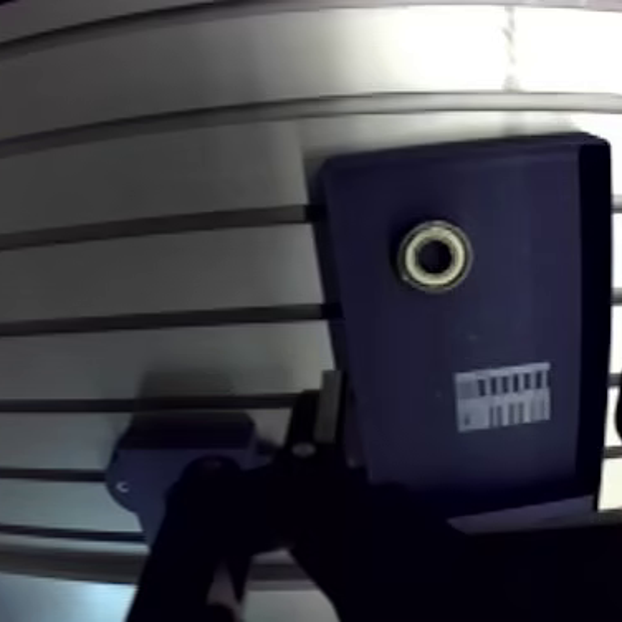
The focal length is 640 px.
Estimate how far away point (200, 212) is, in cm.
29.2
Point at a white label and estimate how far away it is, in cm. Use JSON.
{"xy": [505, 391], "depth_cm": 32.7}
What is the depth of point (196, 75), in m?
0.267
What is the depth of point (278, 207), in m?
0.298
